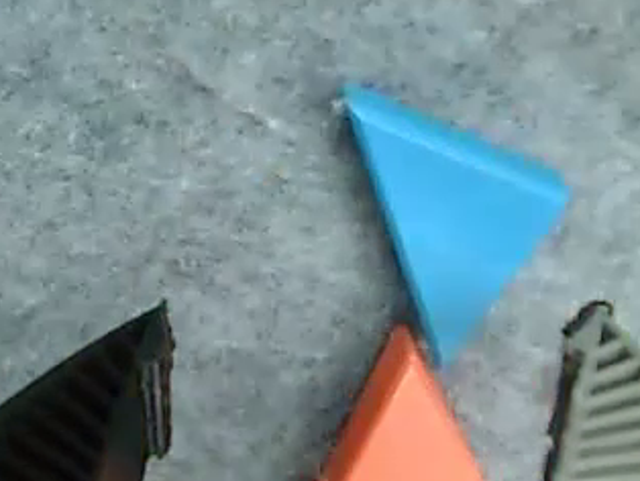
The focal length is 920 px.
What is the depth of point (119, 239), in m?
0.141
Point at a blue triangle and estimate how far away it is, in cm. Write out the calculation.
Position in the image: (471, 206)
Edges: (387, 230), (553, 173)
Size in the image = sqrt((553 - 387)**2 + (230 - 173)**2) = 176 px
True size ~ 2.4 cm
Depth = focal length * true size / size in the image = 920 * 2.4 / 176 = 12.5 cm
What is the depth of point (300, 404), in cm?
15.4
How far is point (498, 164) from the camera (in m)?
0.125
